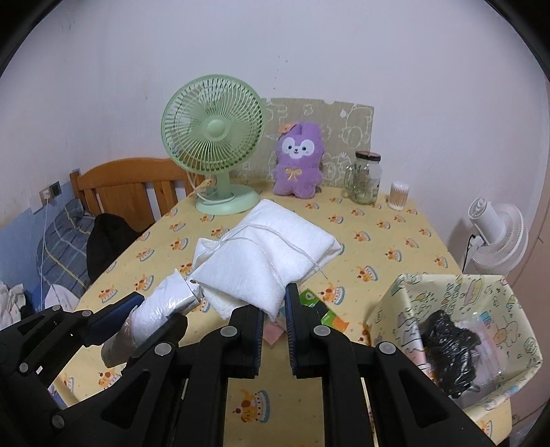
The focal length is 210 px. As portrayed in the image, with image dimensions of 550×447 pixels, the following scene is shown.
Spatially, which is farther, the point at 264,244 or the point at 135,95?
the point at 135,95

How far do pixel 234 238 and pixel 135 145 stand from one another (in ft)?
2.83

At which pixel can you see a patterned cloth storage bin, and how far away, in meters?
(447,292), 0.171 meters

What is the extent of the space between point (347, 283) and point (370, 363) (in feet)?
0.84

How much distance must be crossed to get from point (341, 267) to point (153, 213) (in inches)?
32.91

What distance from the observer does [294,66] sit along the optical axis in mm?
472

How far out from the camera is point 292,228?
13.4 cm

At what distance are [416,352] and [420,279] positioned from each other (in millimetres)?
84

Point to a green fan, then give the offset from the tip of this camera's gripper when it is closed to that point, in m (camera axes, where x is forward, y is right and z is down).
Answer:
[213,144], offset (0.245, -0.118, -0.216)

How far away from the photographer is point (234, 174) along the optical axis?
0.70 metres

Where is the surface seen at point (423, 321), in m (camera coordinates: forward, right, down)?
(0.194, 0.181, 0.102)

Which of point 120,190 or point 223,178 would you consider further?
point 120,190

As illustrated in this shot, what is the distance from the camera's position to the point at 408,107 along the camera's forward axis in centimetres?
46.1

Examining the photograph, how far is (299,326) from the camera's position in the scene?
0.271ft

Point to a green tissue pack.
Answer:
(323, 309)

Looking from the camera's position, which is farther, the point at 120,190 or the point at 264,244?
the point at 120,190

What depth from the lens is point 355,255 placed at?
14.25 inches

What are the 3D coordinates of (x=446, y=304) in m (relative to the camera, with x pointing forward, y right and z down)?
(0.179, 0.204, 0.080)

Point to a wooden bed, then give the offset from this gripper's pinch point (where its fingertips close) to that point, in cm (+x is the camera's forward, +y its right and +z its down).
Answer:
(120,186), offset (63.3, -69.7, -26.8)

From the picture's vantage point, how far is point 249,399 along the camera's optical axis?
16.8cm

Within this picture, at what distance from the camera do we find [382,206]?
1.789 feet

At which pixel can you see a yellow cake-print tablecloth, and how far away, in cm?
[395, 241], 39.6 cm
